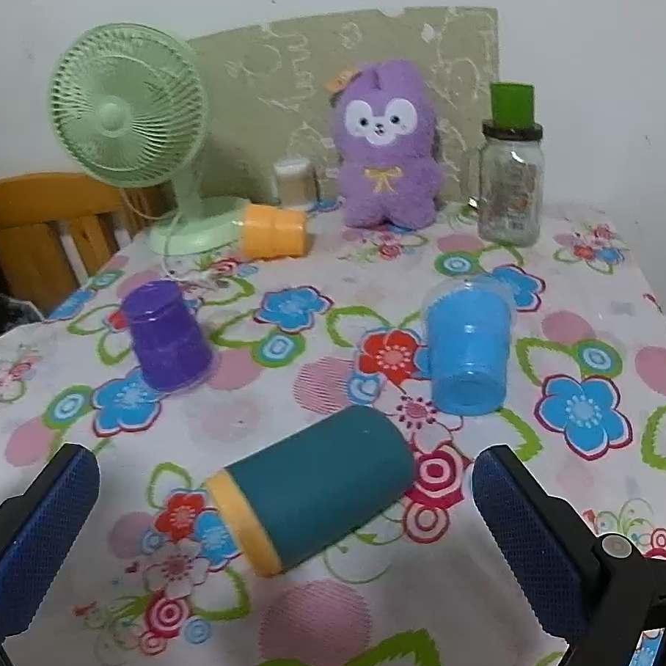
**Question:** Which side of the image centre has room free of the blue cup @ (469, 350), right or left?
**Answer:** left

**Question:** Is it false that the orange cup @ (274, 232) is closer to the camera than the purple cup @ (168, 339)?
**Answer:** yes

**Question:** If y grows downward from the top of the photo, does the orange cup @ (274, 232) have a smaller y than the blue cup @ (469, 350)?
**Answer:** yes

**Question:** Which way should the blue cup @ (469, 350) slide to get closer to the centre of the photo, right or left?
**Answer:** left

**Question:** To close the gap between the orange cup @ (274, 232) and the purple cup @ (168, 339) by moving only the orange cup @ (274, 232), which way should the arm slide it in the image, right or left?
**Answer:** left

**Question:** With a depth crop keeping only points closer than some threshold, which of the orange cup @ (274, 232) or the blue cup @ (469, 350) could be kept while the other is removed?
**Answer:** the blue cup

